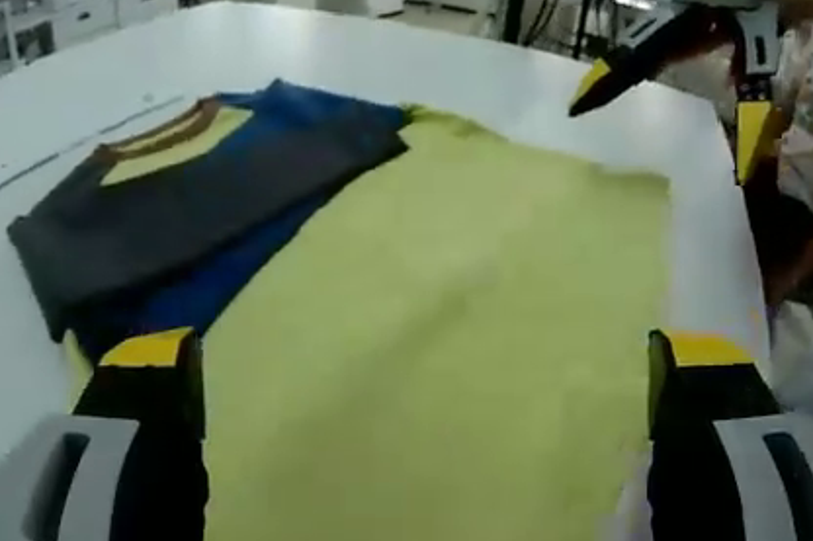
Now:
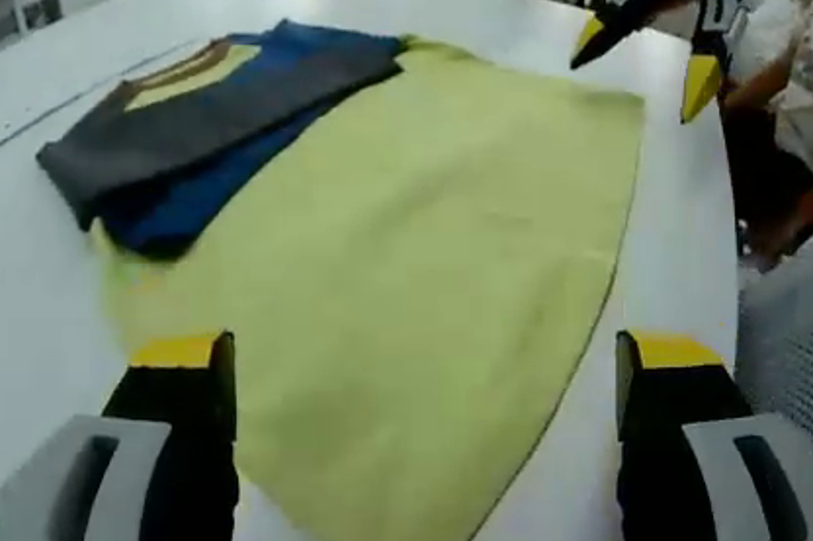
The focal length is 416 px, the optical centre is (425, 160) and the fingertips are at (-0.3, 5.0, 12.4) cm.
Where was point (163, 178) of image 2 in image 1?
[141, 286]
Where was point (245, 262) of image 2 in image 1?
[241, 405]
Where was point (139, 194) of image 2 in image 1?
[115, 306]
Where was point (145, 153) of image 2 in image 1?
[122, 249]
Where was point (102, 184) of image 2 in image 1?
[74, 288]
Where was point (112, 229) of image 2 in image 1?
[86, 346]
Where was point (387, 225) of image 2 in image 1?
[401, 357]
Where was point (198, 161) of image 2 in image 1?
[181, 265]
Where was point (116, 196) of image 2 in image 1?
[89, 306]
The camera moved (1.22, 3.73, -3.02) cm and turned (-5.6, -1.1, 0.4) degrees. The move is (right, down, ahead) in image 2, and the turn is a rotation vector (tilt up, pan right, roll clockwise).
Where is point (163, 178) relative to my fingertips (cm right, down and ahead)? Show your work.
Match in image 1: (141, 286)
Lens distortion: too large to triangulate
Depth ≈ 20.9 cm
Right of the camera ≈ -15.4 cm
Down from the camera ≈ 1.1 cm
From the fingertips = (right, down, depth) - fingertips = (-15.4, 1.1, 20.9) - (-0.3, 5.0, 12.4) = (-15.1, -3.9, 8.5) cm
Would the fingertips close on that exact spot? no
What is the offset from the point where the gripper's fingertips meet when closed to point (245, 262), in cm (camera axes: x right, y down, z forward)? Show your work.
Match in image 1: (241, 405)
Lens distortion: too large to triangulate
Depth ≈ 18.0 cm
Right of the camera ≈ -8.5 cm
Down from the camera ≈ 4.9 cm
From the fingertips = (right, down, depth) - fingertips = (-8.5, 4.9, 18.0) - (-0.3, 5.0, 12.4) = (-8.2, -0.1, 5.6) cm
Would the fingertips close on that exact spot? no
